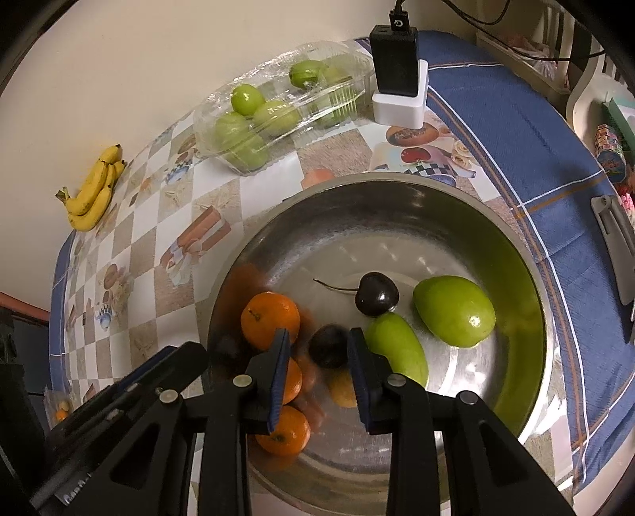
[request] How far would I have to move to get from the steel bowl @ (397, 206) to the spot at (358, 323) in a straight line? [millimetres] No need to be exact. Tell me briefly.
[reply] About 86 millimeters, straight-line.
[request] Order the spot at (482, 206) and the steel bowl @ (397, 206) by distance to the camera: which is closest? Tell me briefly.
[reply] That's the spot at (482, 206).
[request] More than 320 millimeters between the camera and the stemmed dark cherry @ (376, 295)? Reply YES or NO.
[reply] NO
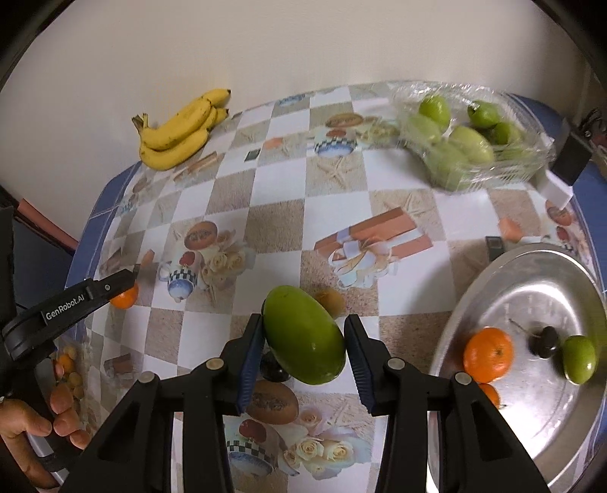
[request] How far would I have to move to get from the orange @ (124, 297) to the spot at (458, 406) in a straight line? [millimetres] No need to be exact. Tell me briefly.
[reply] About 247 millimeters, straight-line.
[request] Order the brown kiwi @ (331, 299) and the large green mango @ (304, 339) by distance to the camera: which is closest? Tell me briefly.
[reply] That's the large green mango.
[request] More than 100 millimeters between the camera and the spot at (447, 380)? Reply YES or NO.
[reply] NO
